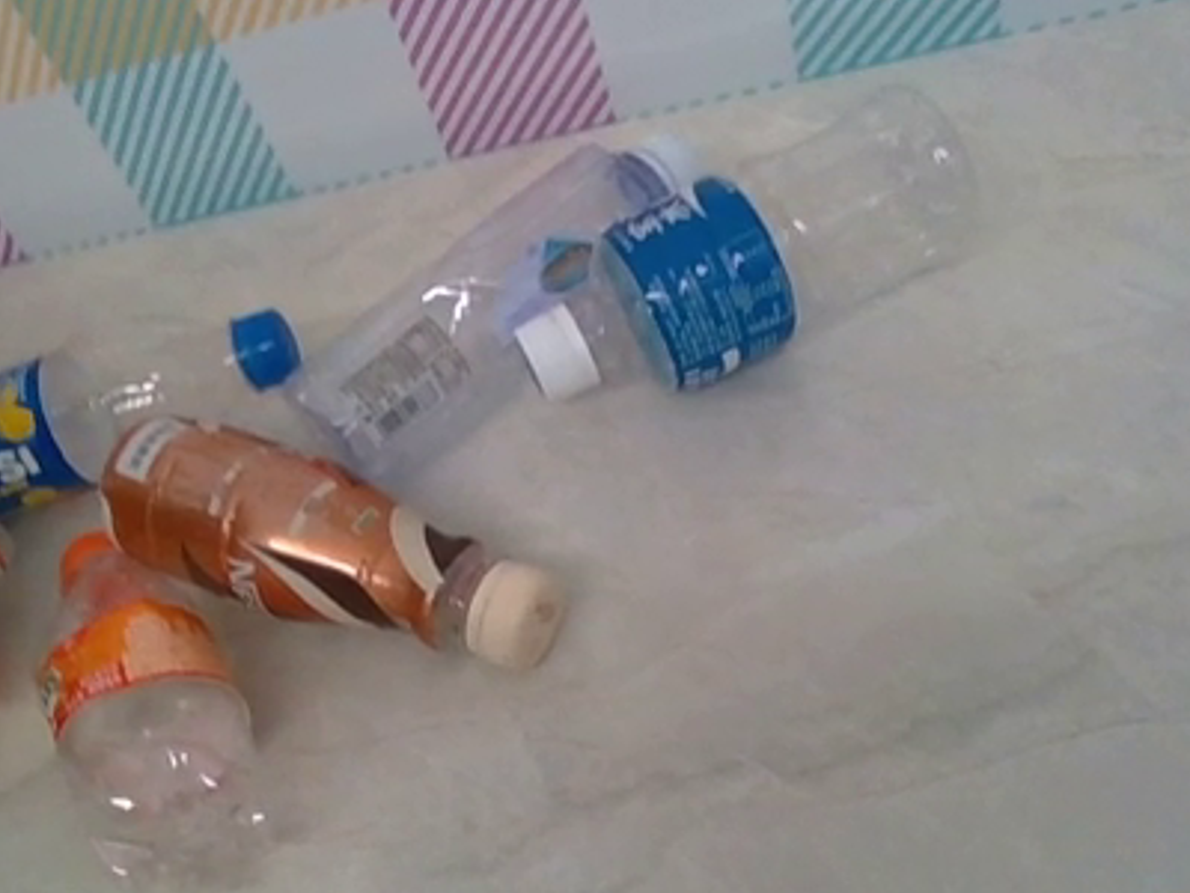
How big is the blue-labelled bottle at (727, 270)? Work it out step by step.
Physical size ~ 16.0 cm
Endpoints: (533, 368), (964, 152)
Size in pixels = sqrt((964 - 533)**2 + (368 - 152)**2) = 482 px
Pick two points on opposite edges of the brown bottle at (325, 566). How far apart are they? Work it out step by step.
Physical size ~ 4.9 cm
Endpoints: (306, 620), (356, 480)
Size in pixels = sqrt((356 - 306)**2 + (620 - 480)**2) = 149 px
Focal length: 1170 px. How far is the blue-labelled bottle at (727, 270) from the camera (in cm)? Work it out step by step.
Depth = focal length * physical size / size in pixels = 1170 * 16.0 / 482 = 38.8 cm
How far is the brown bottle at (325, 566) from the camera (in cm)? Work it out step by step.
Depth = focal length * physical size / size in pixels = 1170 * 4.9 / 149 = 38.5 cm
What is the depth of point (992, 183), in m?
0.44
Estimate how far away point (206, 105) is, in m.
0.58
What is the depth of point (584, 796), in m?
0.34
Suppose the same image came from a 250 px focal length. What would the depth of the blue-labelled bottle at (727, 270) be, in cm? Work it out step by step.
Depth = focal length * physical size / size in pixels = 250 * 16.0 / 482 = 8.3 cm
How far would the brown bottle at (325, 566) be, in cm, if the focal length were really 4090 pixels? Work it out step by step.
Depth = focal length * physical size / size in pixels = 4090 * 4.9 / 149 = 134.5 cm
